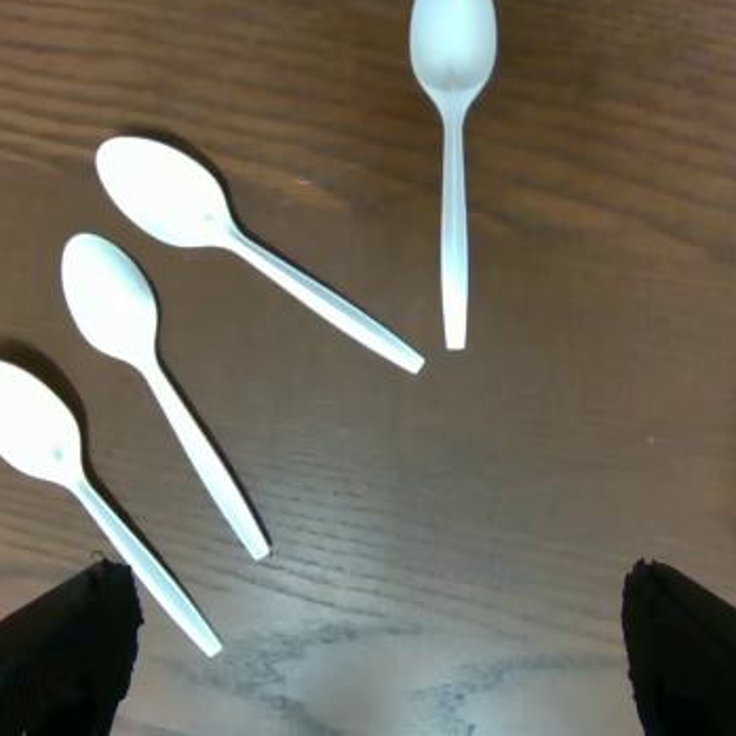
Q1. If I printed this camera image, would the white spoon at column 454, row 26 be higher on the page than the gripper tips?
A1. yes

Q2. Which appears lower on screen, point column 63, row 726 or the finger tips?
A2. point column 63, row 726

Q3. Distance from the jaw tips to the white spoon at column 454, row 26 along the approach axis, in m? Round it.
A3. 0.25

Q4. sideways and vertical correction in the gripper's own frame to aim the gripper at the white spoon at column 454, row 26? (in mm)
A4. right by 35 / up by 71

